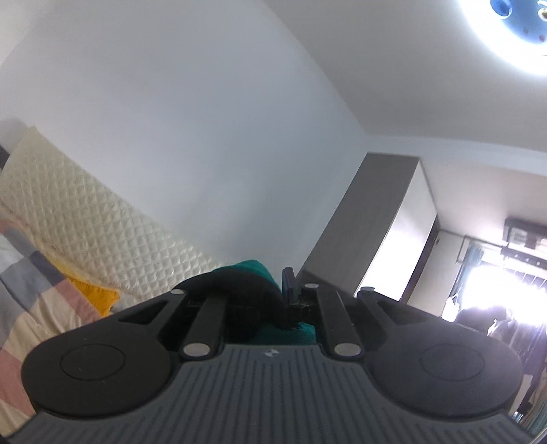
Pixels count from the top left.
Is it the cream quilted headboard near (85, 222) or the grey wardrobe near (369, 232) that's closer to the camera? the cream quilted headboard
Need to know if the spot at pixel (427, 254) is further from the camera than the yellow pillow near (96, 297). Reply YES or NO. YES
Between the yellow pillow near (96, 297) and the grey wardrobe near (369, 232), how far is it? roughly 158 cm
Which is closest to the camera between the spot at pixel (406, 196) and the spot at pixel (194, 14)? the spot at pixel (194, 14)
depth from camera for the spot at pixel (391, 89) roughly 133 cm
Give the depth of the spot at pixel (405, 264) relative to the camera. roughly 170 cm
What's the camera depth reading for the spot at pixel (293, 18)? roughly 122 cm
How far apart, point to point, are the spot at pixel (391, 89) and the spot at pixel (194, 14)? roughly 127 cm
